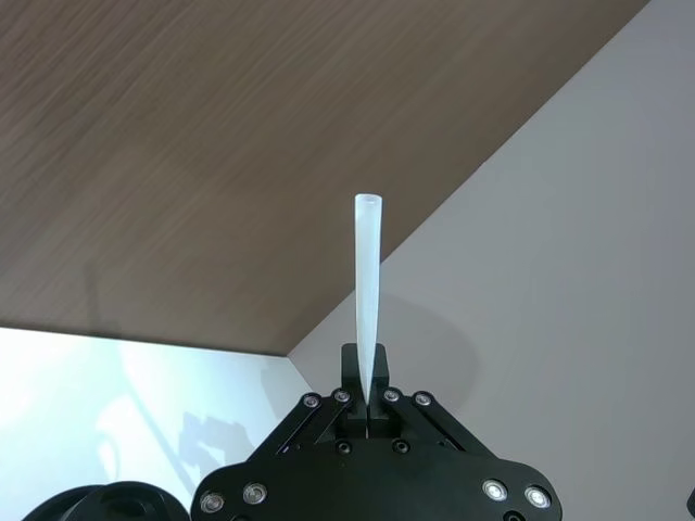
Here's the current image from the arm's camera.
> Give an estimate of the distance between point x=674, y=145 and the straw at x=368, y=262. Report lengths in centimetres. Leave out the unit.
65.8
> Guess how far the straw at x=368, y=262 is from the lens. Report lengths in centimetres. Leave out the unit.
14.5
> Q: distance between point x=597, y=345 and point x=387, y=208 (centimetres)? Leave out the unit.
35.9
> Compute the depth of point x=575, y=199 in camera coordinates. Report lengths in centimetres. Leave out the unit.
64.5
